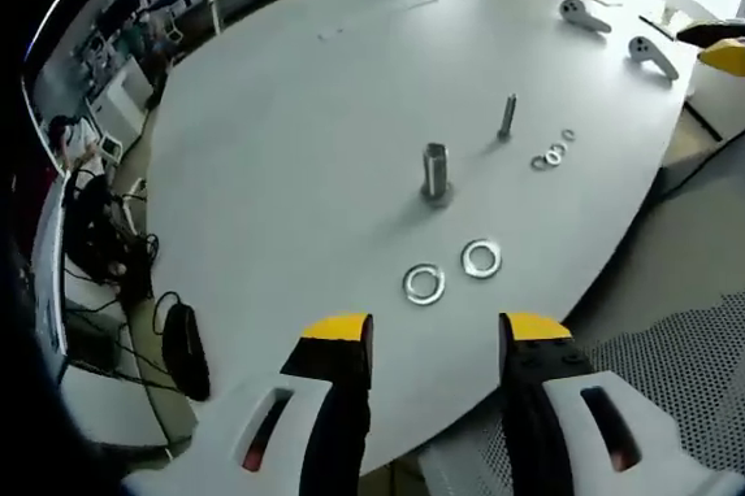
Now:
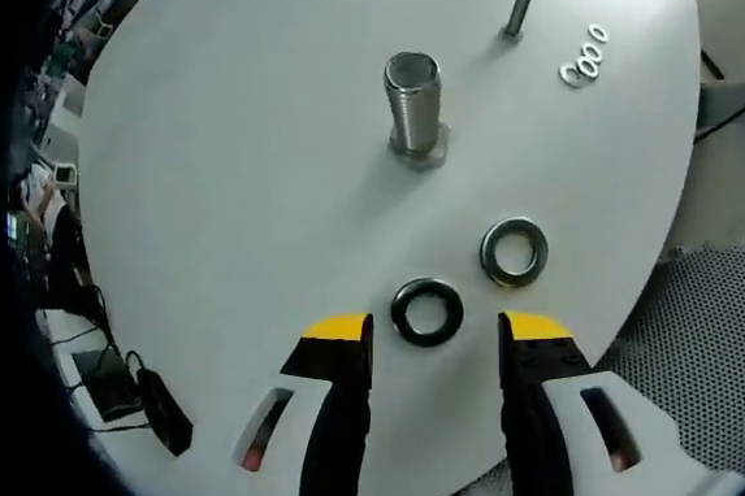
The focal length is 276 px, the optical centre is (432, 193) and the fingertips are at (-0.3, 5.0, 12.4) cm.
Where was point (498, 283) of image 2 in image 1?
[470, 278]
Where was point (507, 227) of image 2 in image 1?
[479, 246]
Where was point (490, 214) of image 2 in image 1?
[470, 238]
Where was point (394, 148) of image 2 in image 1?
[422, 192]
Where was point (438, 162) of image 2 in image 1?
[446, 204]
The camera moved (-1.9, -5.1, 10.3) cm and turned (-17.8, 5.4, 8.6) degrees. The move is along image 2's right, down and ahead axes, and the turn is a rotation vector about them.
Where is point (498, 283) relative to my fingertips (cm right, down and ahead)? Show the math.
Match in image 1: (470, 278)
Lens distortion: small
Without the rotation = (470, 278) rotated by (17.8, -5.4, -8.6) degrees = (448, 185)
Shift in y = 185 - 283 = -98 px
Pixels from centre = 185 - 193 = -8 px
Depth = (focal length · move down - pixels from centre · move ahead) / shift = (276 · (-5.1) - (-8) · 10.3) / (-98) = (-1407.6 - (-82.4)) / (-98) = -1325.2 / (-98) = 13.5 cm
Right of the camera ≈ 3.4 cm
Down from the camera ≈ 4.7 cm
Offset = (right, down, depth) - fingertips = (3.4, 4.7, 13.5) - (-0.3, 5.0, 12.4) = (3.7, -0.3, 1.1) cm
If I closed now, would that point be between the fingertips? maybe
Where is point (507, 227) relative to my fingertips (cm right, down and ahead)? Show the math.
Match in image 1: (479, 246)
Lens distortion: small
Without the rotation = (479, 246) rotated by (17.8, -5.4, -8.6) degrees = (453, 154)
Shift in y = 154 - 227 = -73 px
Pixels from centre = 154 - 193 = -39 px
Depth = (focal length · move down - pixels from centre · move ahead) / shift = (276 · (-5.1) - (-39) · 10.3) / (-73) = (-1407.6 - (-401.7)) / (-73) = -1005.9 / (-73) = 13.8 cm
Right of the camera ≈ 3.9 cm
Down from the camera ≈ 1.8 cm
Offset = (right, down, depth) - fingertips = (3.9, 1.8, 13.8) - (-0.3, 5.0, 12.4) = (4.2, -3.2, 1.4) cm
If I closed now, would that point be between the fingertips? no
